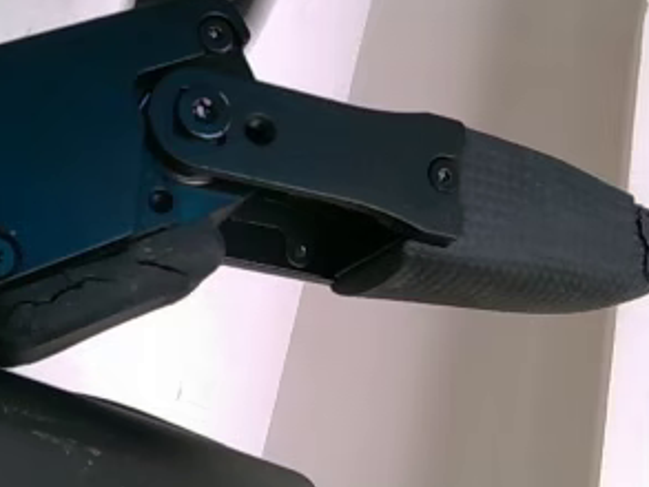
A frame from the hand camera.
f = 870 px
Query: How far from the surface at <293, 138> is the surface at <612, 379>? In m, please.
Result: It comes to 0.498 m.
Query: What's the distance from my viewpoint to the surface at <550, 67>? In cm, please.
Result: 77.5 cm or so.
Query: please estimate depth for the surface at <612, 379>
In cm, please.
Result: Roughly 54.6 cm.
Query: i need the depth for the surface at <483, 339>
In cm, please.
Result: Its depth is about 63.0 cm.
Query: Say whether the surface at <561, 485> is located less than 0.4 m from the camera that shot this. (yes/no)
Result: no
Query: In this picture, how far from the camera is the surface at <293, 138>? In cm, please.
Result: I'd say 9.1 cm.
